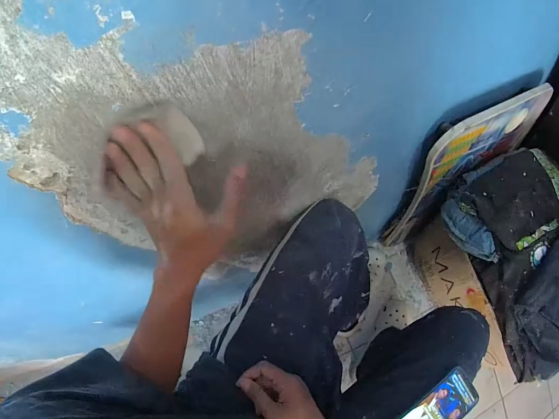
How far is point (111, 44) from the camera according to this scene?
16.8cm

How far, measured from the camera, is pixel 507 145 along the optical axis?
0.572 metres

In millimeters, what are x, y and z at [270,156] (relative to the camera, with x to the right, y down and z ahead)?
(-9, -58, 357)

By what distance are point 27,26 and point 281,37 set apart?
0.593 ft

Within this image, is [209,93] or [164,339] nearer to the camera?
[209,93]

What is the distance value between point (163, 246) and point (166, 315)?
85mm

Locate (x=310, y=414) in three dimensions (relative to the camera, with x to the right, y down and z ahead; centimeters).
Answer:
(4.9, 24.8, 34.0)

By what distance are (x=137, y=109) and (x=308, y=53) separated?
148 mm

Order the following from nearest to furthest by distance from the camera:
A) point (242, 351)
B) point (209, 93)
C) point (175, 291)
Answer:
point (209, 93), point (175, 291), point (242, 351)

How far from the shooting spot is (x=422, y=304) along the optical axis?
0.870 metres

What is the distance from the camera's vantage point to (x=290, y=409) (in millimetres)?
344

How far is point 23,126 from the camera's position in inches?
6.93

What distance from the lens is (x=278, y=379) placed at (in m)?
0.372

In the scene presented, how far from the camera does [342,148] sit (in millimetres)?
417

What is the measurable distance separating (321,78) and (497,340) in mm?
651

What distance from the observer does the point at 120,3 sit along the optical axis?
0.485ft

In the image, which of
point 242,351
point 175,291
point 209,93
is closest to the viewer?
point 209,93

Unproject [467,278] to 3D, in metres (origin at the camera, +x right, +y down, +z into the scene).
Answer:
(0.407, 0.134, 0.594)

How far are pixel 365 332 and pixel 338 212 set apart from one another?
0.551 metres

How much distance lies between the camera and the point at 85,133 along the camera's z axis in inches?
8.51

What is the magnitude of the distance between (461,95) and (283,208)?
332 mm
